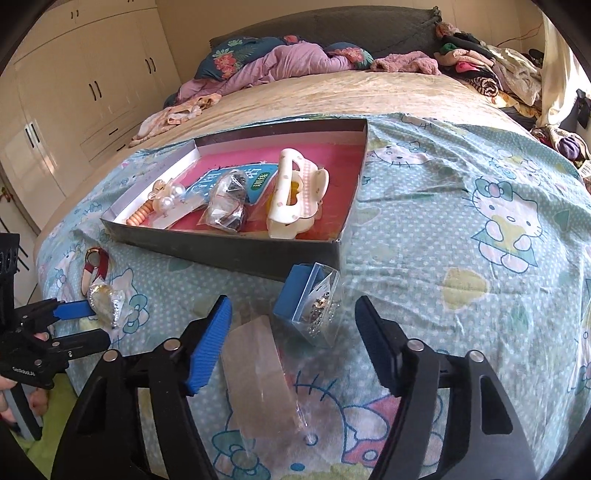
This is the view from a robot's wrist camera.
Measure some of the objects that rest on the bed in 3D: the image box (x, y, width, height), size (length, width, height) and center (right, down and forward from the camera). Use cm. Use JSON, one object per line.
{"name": "clear plastic box", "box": [273, 263, 69, 84], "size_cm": [3.1, 2.6, 3.7], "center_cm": [1.0, 3.6, 11.4]}

